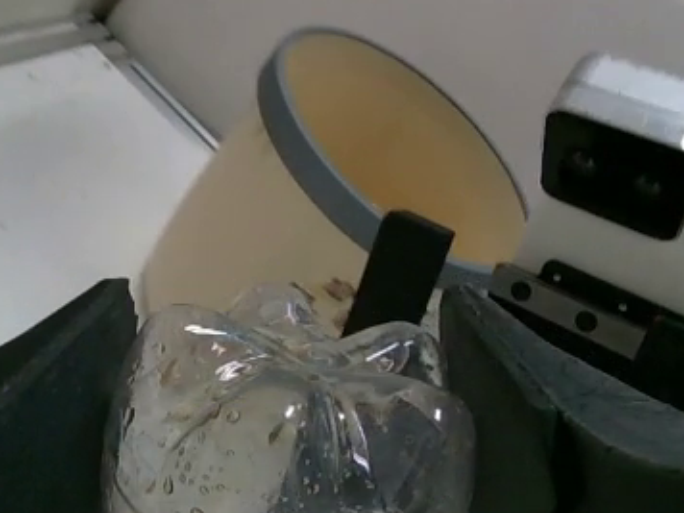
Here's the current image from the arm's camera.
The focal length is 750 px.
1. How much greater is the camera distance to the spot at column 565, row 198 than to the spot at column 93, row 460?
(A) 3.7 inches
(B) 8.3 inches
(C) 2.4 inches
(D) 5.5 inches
A
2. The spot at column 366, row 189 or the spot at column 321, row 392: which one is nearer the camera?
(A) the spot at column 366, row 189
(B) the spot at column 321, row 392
B
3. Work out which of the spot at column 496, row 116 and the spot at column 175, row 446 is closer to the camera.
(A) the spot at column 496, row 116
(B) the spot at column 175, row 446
B
